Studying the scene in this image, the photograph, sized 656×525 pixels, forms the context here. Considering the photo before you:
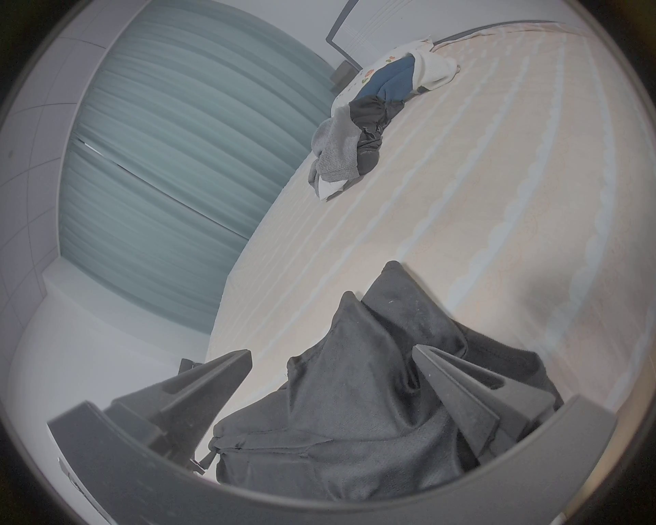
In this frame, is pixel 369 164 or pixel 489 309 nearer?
pixel 489 309

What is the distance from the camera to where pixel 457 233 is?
5.74 inches

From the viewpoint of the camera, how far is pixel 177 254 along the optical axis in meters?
1.49

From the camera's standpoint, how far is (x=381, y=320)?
0.17m

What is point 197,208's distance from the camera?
1.33 meters

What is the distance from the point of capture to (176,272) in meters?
1.58

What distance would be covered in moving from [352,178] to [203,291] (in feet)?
7.13

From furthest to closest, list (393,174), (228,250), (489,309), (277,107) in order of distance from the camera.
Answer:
(228,250) → (277,107) → (393,174) → (489,309)

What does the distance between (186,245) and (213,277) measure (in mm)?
458

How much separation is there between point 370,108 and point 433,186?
0.33m

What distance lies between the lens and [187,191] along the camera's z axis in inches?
48.02

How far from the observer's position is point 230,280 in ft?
3.92

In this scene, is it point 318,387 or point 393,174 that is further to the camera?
point 393,174

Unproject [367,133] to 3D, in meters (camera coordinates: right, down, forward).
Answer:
(0.094, -0.306, 0.357)

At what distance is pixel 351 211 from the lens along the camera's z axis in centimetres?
31.5

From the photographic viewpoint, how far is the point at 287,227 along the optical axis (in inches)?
23.27

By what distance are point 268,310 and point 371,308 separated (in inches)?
11.72

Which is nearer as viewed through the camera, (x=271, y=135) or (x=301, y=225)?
(x=301, y=225)

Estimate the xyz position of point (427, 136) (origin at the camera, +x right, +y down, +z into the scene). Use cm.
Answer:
(16.8, -21.1, 23.4)

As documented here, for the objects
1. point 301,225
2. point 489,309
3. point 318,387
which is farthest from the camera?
point 301,225

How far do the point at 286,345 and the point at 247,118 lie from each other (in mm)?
1602

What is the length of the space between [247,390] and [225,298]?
0.87 meters

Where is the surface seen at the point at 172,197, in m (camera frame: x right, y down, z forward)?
(-1.383, -0.577, 1.201)
